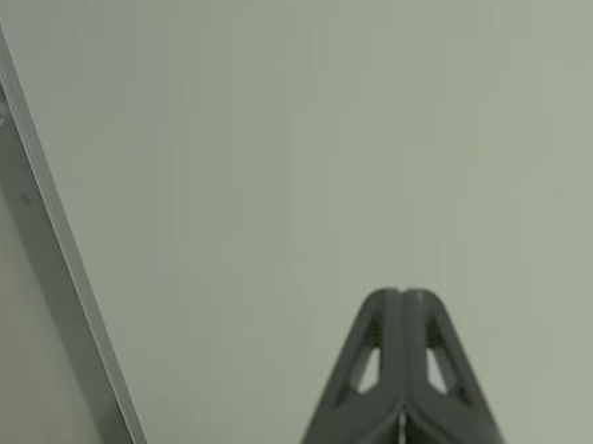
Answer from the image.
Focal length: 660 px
- point (182, 84) distance to camera (centimeters): 65.4
- point (98, 83)-point (209, 430) closer to camera: point (98, 83)
- point (128, 115) camera distance (centimeters): 68.1
- range point (464, 240) to point (128, 115) (centimeters): 35.9
- point (529, 138) camera distance (centimeters): 59.3
- point (31, 59) camera range (centimeters): 67.7
- Distance (point (209, 430), point (529, 138)) (centimeters): 55.3
- sensor-to-point (464, 240) distance (centimeters): 65.6
